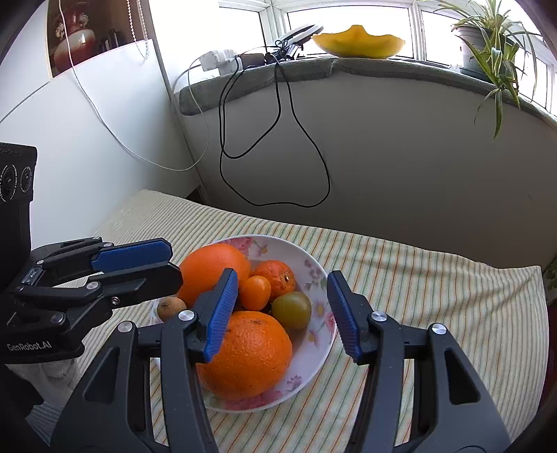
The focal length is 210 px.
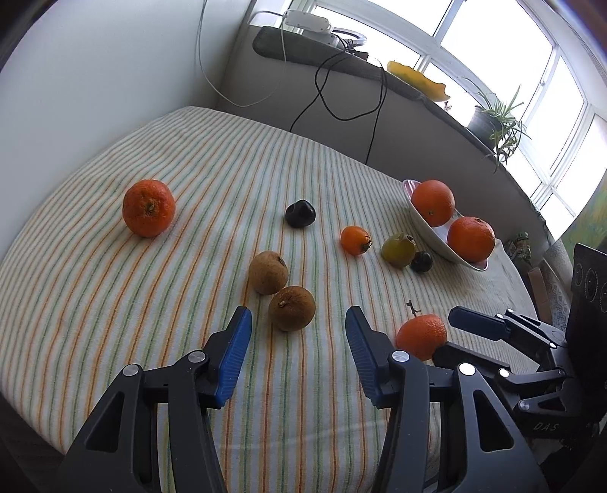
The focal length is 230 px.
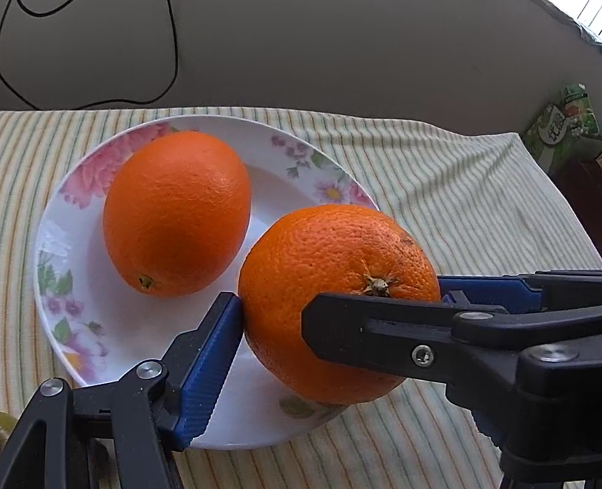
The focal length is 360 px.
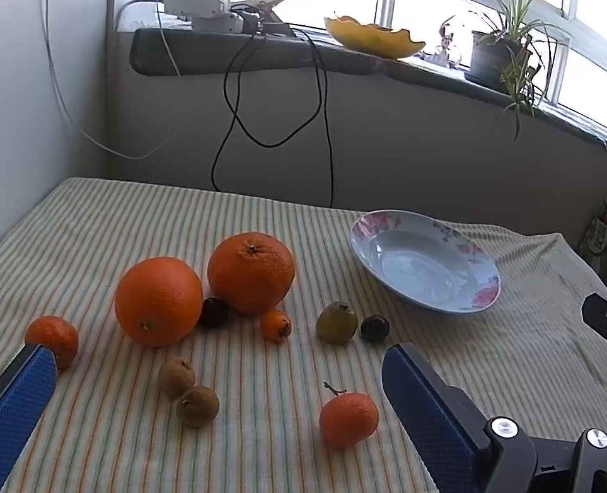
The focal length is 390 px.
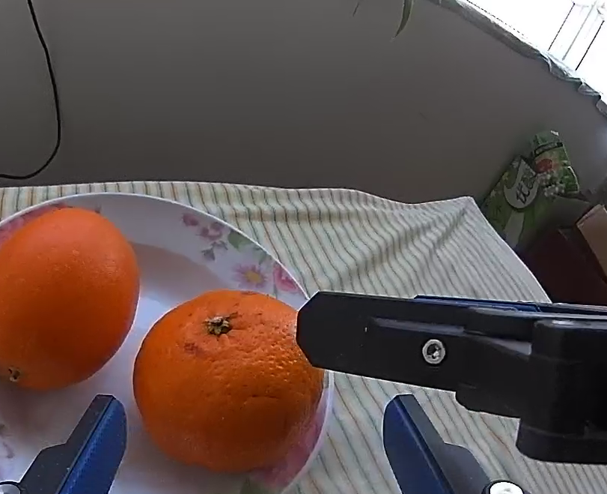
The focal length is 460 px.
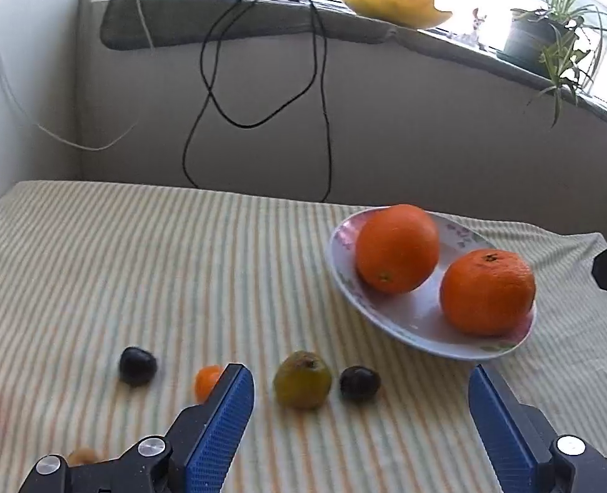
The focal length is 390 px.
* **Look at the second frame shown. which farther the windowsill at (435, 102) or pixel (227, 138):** The windowsill at (435, 102).
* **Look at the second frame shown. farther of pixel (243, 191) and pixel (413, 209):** Pixel (413, 209).
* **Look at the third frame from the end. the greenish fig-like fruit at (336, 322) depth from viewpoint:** 30.6 cm.
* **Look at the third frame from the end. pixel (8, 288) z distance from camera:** 26.9 cm.
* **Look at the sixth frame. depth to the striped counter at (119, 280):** 27.5 cm.
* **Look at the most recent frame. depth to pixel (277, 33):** 47.8 cm.
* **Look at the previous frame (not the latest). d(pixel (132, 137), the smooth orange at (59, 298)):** 39.2 cm.
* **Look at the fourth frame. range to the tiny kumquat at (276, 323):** 29.5 cm.
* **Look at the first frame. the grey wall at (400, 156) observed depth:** 34.1 cm.
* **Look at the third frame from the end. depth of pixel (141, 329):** 24.2 cm.
